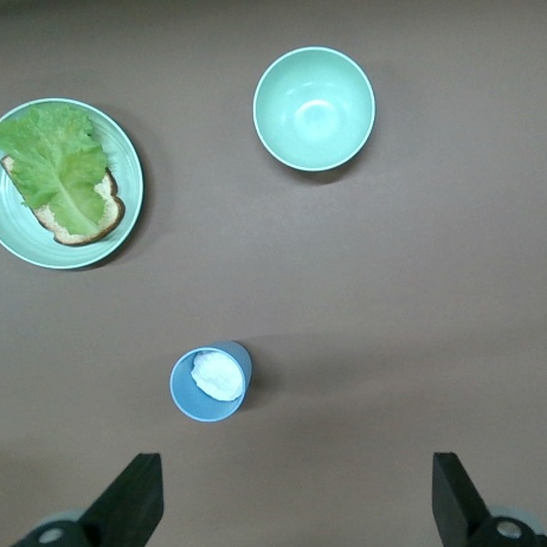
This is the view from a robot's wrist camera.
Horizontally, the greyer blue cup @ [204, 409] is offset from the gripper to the left.
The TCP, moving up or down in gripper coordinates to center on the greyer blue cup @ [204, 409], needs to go 99 mm down.
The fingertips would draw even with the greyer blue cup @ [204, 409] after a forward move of 333 mm.
